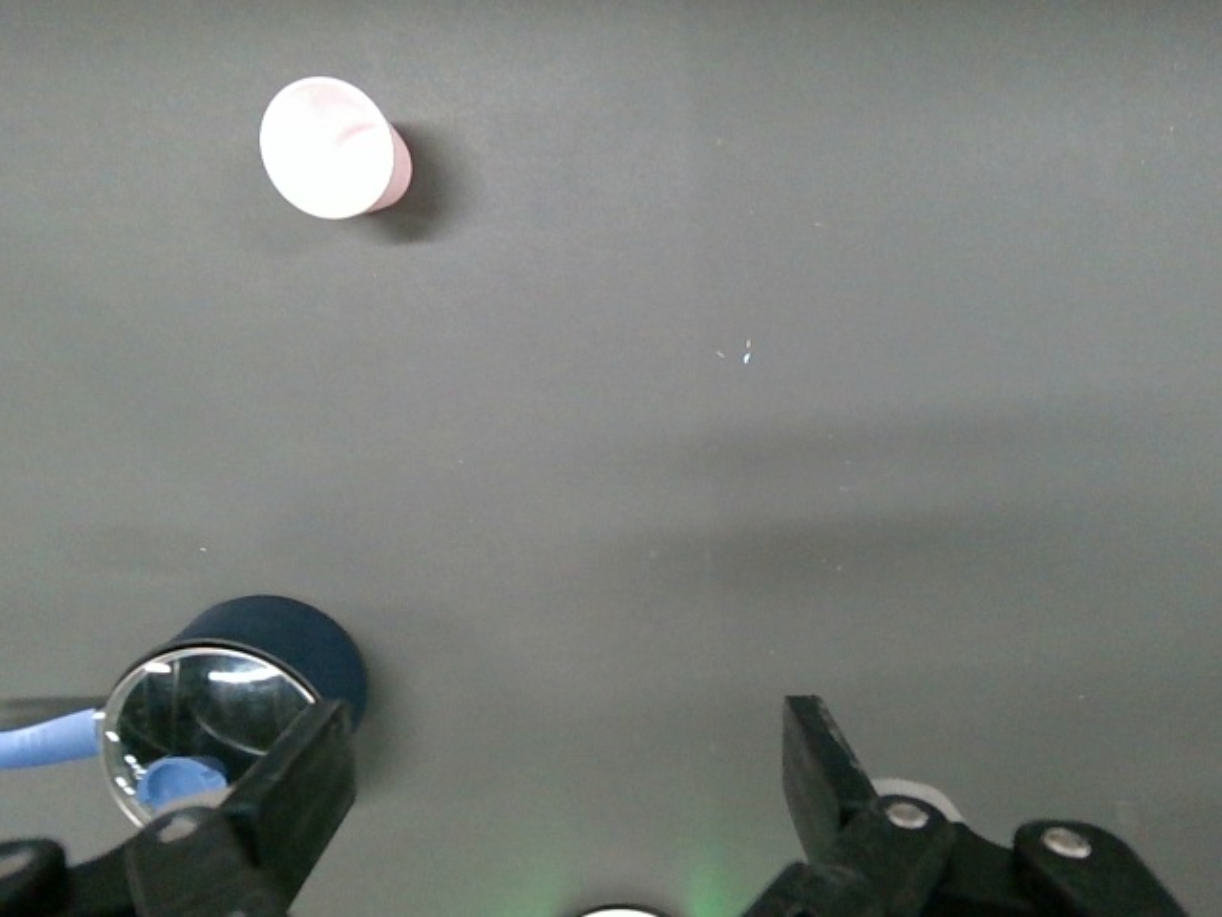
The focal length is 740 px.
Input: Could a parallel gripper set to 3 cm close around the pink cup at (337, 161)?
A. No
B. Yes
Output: A. No
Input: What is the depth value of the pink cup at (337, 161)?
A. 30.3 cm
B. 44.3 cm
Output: B. 44.3 cm
